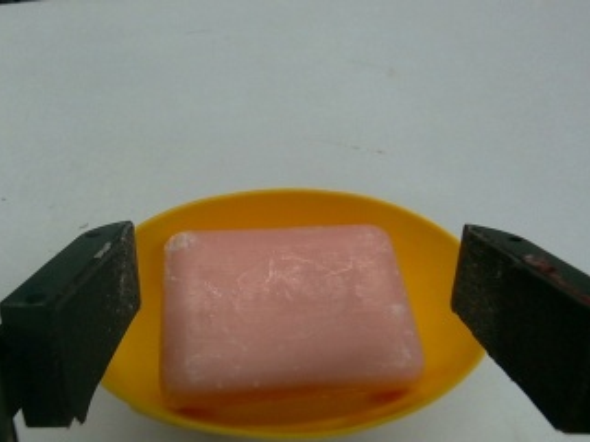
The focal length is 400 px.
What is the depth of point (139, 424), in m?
0.150
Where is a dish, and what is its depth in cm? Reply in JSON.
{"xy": [273, 207], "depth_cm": 14.0}
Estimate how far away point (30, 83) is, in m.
0.234
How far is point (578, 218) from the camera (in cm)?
20.8
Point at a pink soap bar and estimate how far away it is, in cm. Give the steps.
Pixel: (286, 317)
Opposite edges: (162, 320), (409, 310)
Size in the image = √((409 − 162)² + (320 − 310)²) = 247 px
True size ≈ 7.3 cm
Distance = focal length × true size ÷ size in the image = 400 × 7.3 ÷ 247 = 11.8 cm
